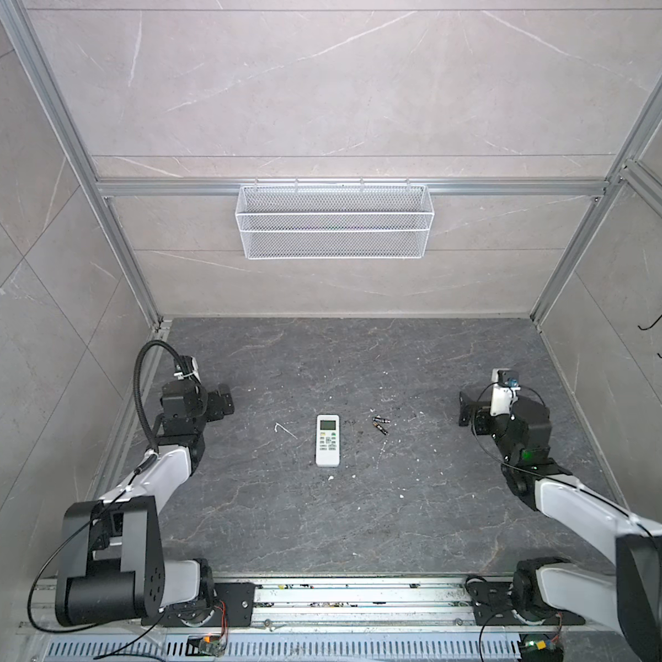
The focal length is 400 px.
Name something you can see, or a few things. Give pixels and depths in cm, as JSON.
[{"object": "white wire mesh basket", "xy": [300, 229], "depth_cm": 89.6}]
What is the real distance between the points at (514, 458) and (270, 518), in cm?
50.1
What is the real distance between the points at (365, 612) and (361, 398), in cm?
47.4
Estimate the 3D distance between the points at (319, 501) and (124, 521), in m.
0.502
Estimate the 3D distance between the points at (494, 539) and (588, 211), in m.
0.813
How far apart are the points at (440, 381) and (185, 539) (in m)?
0.719
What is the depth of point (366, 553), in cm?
81.2
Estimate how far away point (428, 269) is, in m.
1.133
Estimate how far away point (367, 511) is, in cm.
86.4
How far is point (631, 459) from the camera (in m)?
0.912
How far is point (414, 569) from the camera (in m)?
0.797
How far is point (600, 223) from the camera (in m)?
0.992
